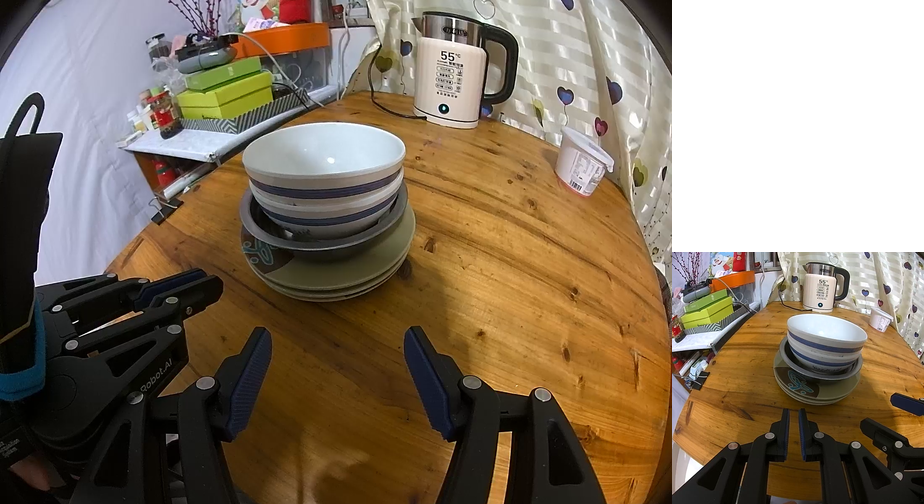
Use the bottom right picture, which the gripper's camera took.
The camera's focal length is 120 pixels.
The depth of the cream electric kettle at (820, 290) is 387mm.
The scene depth at the point at (721, 317) is 364mm.
From the lens, the dark grey bowl at (820, 376) is about 134mm away.
Checking the white tub at (880, 319) against the round wooden table at (735, 378), the one with less depth is the round wooden table.
From the viewpoint of this photo, the point at (707, 419) is 151mm away.
